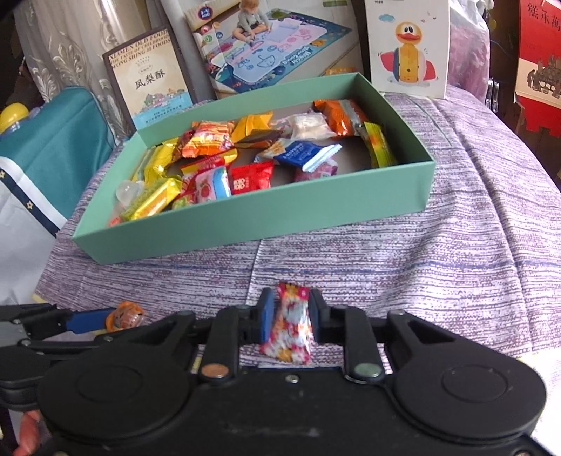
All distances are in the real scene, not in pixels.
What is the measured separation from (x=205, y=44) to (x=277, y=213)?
1.383ft

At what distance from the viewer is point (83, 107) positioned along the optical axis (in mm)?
407

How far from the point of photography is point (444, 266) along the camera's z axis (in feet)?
0.60

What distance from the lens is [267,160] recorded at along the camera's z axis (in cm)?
29.0

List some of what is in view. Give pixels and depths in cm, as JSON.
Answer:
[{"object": "red patterned candy packet", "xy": [290, 326], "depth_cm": 12.2}, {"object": "jelly cup", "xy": [126, 315], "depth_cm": 17.7}]

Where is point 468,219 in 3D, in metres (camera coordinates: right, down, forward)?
(0.170, -0.011, 0.207)

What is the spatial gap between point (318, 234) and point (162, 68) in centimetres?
50.4

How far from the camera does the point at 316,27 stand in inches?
14.35

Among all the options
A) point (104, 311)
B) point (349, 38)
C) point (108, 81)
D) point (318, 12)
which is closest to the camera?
point (104, 311)

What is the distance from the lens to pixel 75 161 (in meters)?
0.41

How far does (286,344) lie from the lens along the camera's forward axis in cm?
12.0

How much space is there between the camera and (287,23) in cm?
36.2

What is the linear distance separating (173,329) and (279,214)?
0.15m

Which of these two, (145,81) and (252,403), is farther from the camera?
(145,81)

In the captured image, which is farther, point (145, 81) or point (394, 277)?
point (145, 81)

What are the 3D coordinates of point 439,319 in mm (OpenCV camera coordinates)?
(109, 64, 161)

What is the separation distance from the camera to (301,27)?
367 millimetres

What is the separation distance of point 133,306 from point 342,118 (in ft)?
1.02
